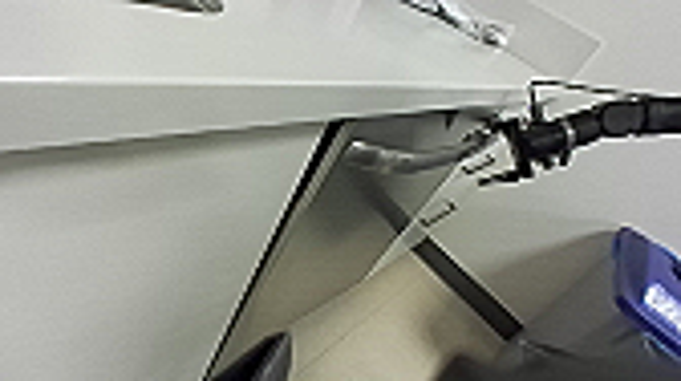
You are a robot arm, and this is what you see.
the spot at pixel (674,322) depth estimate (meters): 0.75
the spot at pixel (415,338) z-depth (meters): 1.31
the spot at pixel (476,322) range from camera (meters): 1.51
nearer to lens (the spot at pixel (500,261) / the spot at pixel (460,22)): spot at pixel (460,22)
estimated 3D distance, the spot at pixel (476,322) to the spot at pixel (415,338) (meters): 0.35
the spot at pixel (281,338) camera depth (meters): 0.14
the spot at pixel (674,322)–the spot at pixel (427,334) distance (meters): 0.75
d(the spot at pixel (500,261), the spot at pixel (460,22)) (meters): 0.89
